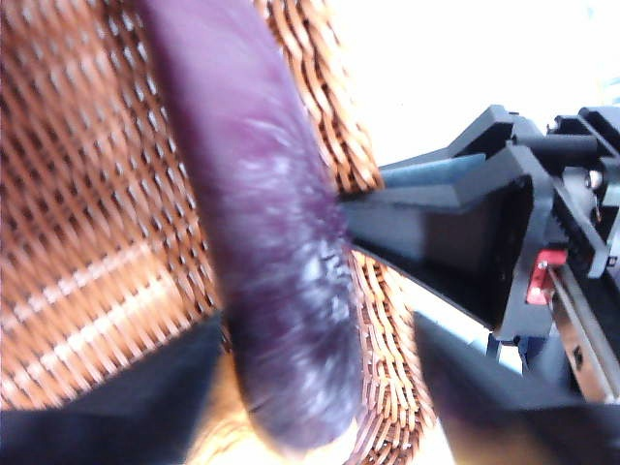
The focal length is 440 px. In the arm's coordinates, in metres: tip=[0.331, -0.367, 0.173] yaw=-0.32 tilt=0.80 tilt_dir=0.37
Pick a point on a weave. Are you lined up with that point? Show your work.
Weave: at (186, 254)
Where the gripper would land, going straight down: (317, 322)
Error right in the picture ≈ -0.008 m
Error up in the picture ≈ 0.025 m
Picture right, in the arm's axes = (cos(yaw), sin(yaw)) = (cos(-0.32), sin(-0.32)) = (0.949, -0.315)
Picture up, in the arm's axes = (-sin(yaw), cos(yaw)) = (0.315, 0.949)
Move = error right × picture right + error up × picture up = -0.008 × (0.949, -0.315) + 0.025 × (0.315, 0.949) = (0.000, 0.026) m
Target = tip + move = (0.331, -0.367) + (0.000, 0.026) = (0.331, -0.341) m
Length of the move = √(0.000² + 0.026²) = 0.026 m
Lined up (within 0.02 m)? 0.026 ≥ 0.02, so no
